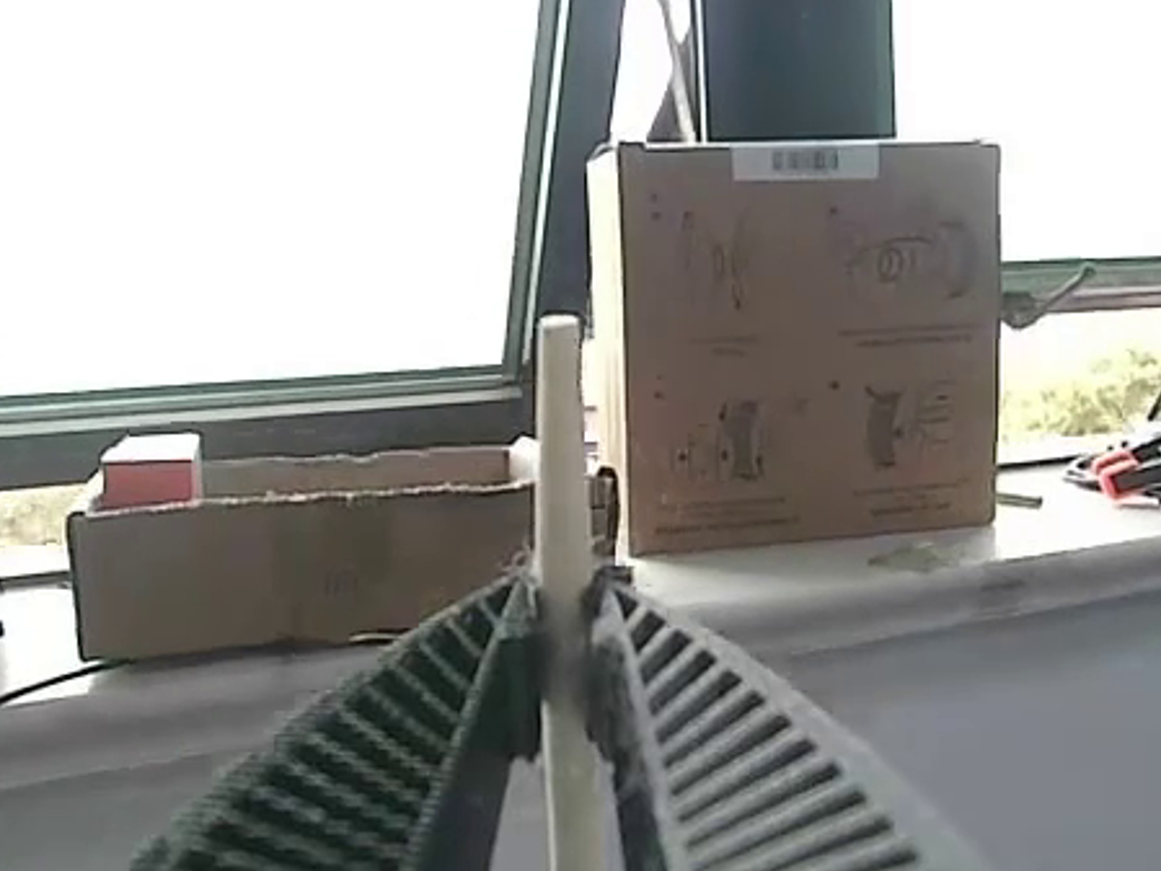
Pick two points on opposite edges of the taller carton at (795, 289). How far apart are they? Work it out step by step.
Real size: about 18.1 cm
Opposite edges: (792, 144), (801, 537)
Size in pixels = sqrt((801 - 792)^2 + (537 - 144)^2) = 393 px
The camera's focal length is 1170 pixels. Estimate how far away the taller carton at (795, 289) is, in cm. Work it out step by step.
Depth = focal length * real size / size in pixels = 1170 * 18.1 / 393 = 53.9 cm
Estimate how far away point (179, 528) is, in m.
0.384
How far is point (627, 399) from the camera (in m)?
0.524
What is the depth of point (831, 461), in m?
0.551
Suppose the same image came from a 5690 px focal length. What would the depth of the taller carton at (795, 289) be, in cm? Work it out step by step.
Depth = focal length * real size / size in pixels = 5690 * 18.1 / 393 = 262.1 cm
